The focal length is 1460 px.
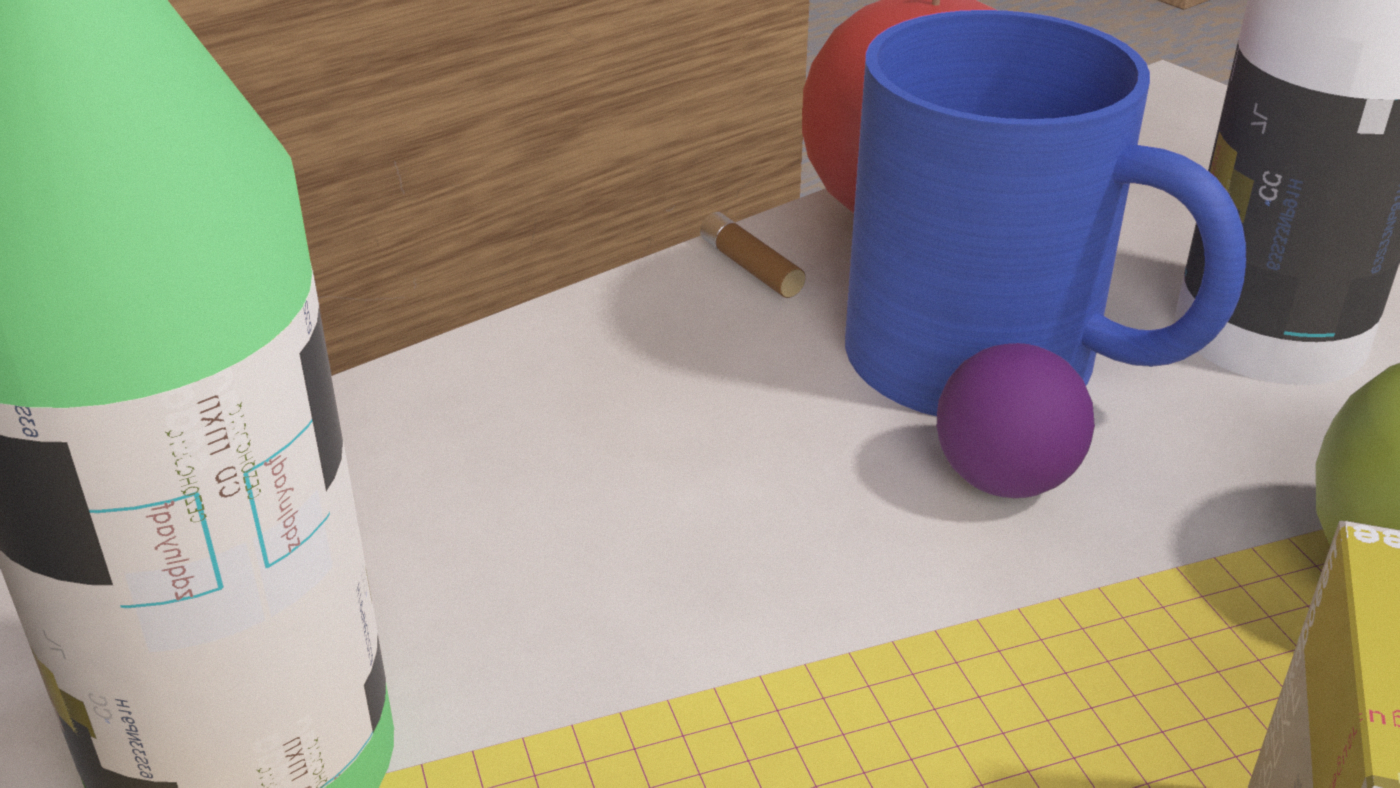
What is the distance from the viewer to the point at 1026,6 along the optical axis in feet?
7.818

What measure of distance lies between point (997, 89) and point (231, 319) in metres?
0.267

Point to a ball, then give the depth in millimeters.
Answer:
[1015,420], 356 millimeters

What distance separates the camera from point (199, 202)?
21.6cm

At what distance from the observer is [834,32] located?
47.3 centimetres

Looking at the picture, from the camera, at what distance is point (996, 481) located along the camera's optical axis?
36.5 cm

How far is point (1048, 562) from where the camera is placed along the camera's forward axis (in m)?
0.362

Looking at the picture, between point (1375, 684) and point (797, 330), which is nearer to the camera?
point (1375, 684)

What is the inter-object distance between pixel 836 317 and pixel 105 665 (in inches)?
10.08

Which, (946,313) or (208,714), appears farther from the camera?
(946,313)

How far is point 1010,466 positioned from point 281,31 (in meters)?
0.401

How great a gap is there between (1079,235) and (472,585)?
0.178 metres

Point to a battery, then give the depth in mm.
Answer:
[753, 255], 464 mm

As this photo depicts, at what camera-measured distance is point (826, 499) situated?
0.381 metres

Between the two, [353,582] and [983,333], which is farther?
[983,333]

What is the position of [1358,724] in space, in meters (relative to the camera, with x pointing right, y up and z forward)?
(0.101, -0.051, 0.224)

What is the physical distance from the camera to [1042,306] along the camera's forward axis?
0.387 meters

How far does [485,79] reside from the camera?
0.693 metres

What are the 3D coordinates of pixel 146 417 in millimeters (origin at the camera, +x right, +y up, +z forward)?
(-84, -4, 223)
